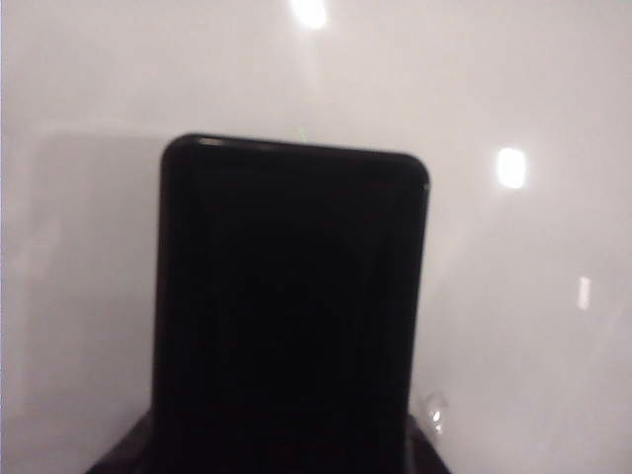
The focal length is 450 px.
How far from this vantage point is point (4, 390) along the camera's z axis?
0.105 m

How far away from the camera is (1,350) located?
4.10 inches

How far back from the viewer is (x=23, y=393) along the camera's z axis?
0.106 m

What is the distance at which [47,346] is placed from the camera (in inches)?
4.15

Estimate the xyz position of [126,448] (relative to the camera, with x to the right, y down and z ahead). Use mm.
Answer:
(-35, 37, 79)

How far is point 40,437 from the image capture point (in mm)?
109

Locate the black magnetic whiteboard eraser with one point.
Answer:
(291, 306)

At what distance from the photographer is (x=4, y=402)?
0.106 m

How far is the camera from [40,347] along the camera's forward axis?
0.346 ft

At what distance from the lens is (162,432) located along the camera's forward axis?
3.38 inches

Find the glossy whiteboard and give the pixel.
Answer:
(522, 296)
